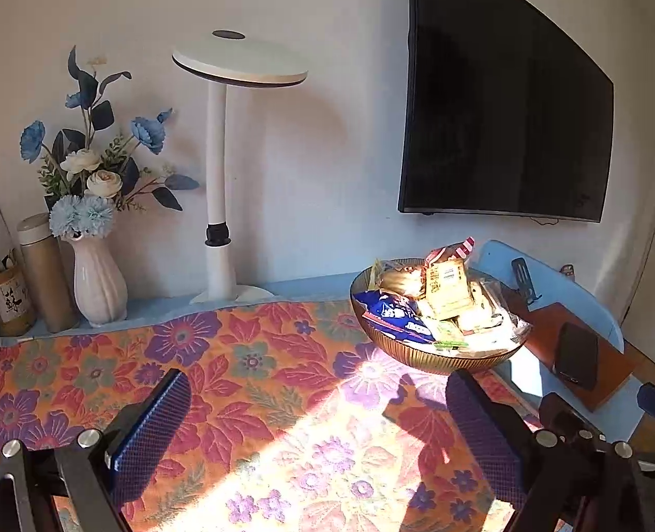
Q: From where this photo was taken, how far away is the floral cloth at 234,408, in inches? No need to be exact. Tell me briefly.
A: About 13 inches from the camera.
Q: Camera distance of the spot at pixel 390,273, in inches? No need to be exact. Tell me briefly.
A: Maybe 17 inches.
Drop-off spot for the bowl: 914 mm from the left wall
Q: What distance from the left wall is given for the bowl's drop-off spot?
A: The given distance is 914 mm.
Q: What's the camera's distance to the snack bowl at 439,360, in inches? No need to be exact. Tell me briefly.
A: It's roughly 13 inches from the lens.
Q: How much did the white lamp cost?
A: I can't tell the lamp's price from the photo.
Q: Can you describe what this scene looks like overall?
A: A table with a bright floral cloth stands against a pale wall, with a vase of flowers, a white lamp and a bowl of packaged items on it. A dark screen is mounted on the wall above, and sunlight falls across part of the cloth. Two dark gripper fingers reach in from the bottom of the view.
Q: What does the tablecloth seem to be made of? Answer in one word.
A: Fabric
